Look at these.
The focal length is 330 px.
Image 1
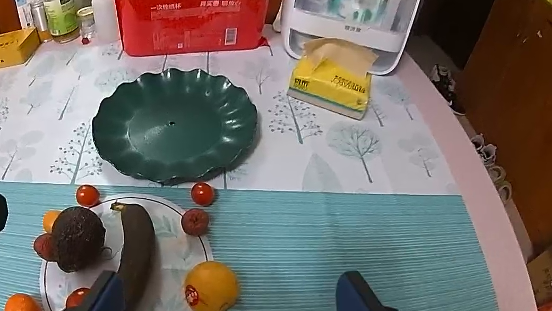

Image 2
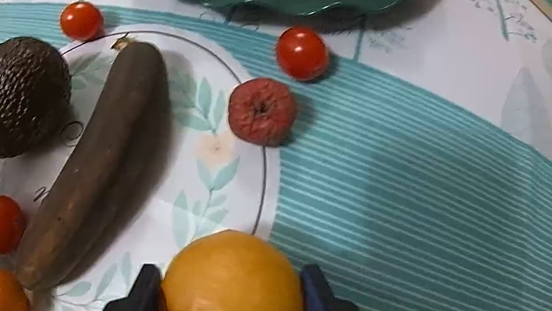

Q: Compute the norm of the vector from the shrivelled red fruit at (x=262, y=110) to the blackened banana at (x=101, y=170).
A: around 0.072 m
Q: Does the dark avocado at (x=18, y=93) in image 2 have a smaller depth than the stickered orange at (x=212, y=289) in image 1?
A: yes
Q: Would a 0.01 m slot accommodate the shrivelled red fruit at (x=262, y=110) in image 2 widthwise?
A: no
